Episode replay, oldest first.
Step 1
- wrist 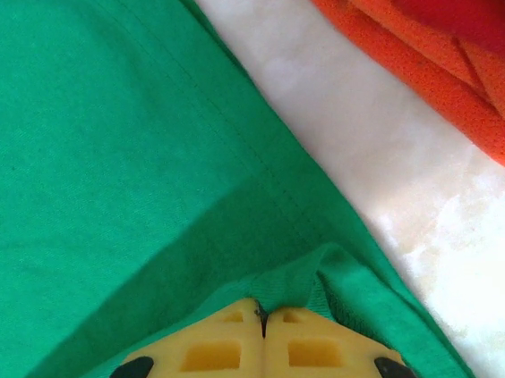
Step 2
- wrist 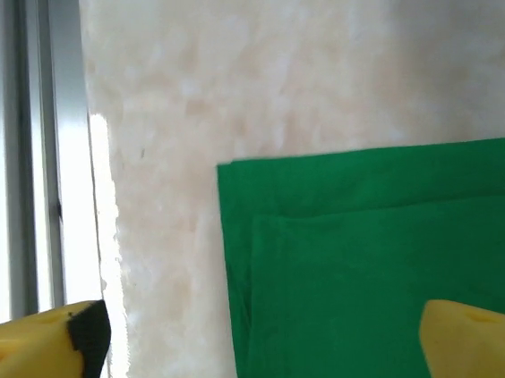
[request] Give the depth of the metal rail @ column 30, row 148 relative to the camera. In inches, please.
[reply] Depth: 8.1 inches.
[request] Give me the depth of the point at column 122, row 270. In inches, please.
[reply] The camera is 7.6 inches from the point at column 122, row 270.
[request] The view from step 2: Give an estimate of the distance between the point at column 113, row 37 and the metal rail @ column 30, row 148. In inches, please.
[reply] I get 3.3 inches.
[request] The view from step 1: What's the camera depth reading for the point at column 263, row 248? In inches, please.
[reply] Around 4.9 inches.
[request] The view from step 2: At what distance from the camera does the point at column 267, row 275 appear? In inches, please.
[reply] Looks like 7.5 inches.
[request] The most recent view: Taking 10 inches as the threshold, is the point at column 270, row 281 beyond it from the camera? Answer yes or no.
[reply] No
